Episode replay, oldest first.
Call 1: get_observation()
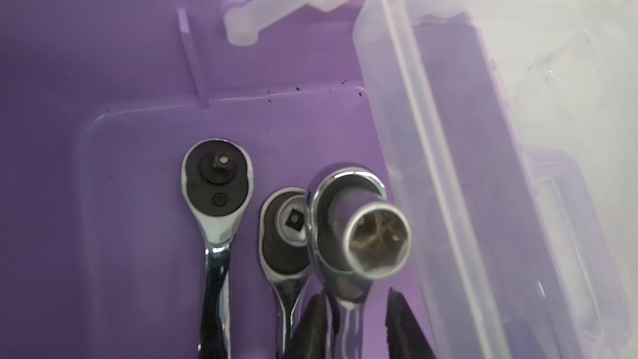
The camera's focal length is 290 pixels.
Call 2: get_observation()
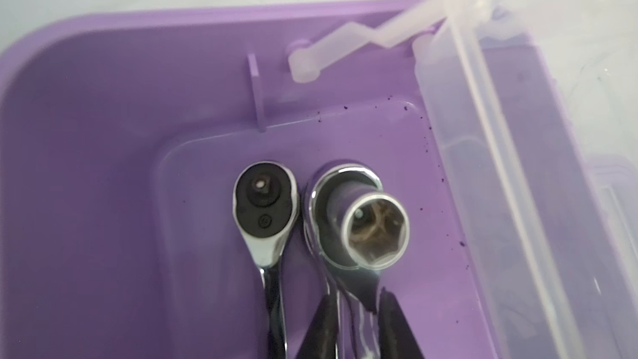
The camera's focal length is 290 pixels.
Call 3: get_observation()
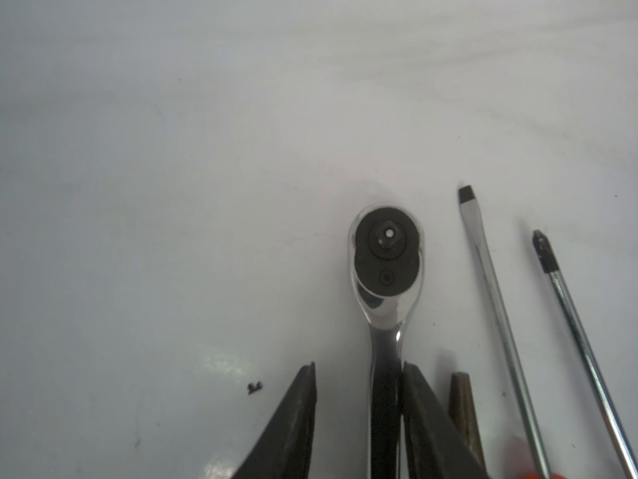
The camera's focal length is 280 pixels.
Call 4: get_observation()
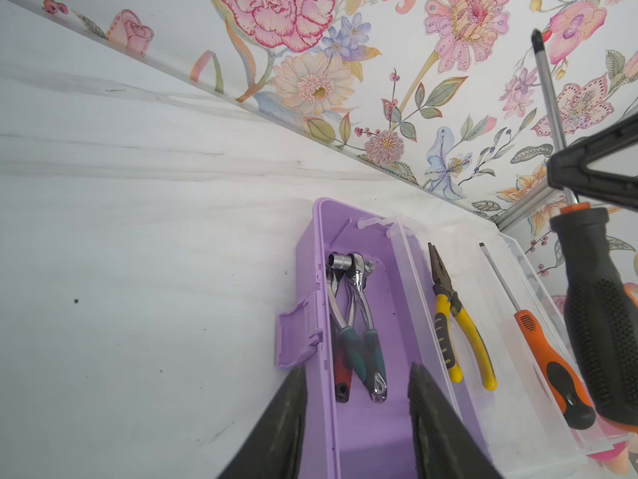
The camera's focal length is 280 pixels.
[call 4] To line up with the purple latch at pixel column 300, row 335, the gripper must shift left.
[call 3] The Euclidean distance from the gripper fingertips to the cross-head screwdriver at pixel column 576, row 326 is 9 centimetres.
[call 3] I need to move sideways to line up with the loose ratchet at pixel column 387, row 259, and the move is 1 centimetre right.
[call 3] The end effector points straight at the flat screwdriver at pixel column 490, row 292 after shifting 5 centimetres right and 2 centimetres up.
